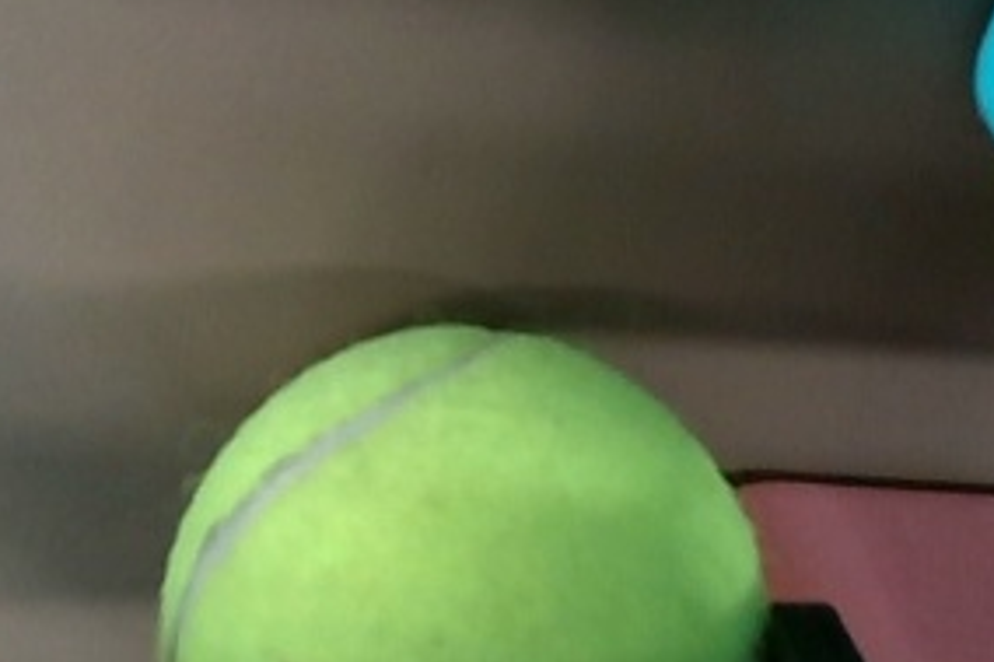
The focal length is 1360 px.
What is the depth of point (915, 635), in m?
0.18
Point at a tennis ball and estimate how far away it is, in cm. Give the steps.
Location: (463, 586)
Endpoints: (162, 647), (757, 647)
Size in the image = 757 - 162 = 595 px
Physical size ~ 6.2 cm
Depth = focal length * physical size / size in the image = 1360 * 6.2 / 595 = 14.2 cm
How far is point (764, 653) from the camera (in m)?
0.14
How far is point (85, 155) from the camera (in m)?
0.15
